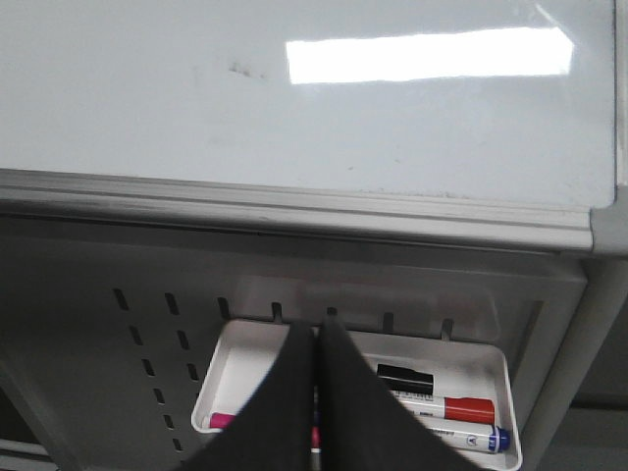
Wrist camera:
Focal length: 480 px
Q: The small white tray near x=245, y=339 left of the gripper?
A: yes
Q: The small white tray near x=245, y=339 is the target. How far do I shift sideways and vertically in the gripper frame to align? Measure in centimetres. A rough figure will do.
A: left by 5 / down by 13
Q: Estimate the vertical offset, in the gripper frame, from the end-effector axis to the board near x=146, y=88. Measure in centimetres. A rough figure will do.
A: up by 5
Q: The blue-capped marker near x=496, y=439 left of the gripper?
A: no
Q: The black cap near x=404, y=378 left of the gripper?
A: no
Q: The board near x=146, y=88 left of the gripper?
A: yes
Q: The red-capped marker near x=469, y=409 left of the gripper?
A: no
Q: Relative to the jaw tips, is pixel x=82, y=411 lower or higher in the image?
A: lower
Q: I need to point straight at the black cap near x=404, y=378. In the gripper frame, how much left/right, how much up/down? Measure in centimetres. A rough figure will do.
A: right by 6 / down by 14
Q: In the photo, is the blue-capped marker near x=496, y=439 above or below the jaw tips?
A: below
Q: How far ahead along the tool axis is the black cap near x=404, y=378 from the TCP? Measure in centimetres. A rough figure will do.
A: 18
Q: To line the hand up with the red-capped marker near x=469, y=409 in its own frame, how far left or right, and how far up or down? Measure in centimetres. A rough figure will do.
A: right by 10 / down by 15
